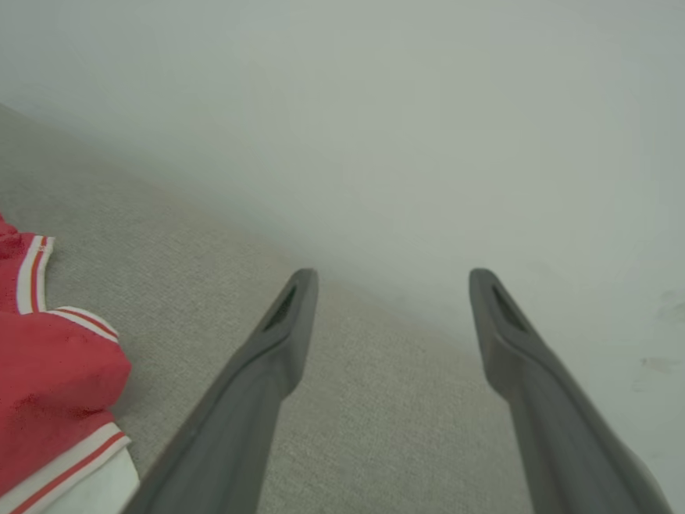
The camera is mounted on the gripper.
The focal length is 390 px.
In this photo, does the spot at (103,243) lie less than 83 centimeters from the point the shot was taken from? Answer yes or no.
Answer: yes
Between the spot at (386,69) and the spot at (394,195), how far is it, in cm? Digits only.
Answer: 15.5
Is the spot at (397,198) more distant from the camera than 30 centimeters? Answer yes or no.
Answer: yes
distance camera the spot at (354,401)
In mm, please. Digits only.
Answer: 294
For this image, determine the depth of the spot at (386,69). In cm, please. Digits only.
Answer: 45.3
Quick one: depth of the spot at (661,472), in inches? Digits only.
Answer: 20.3
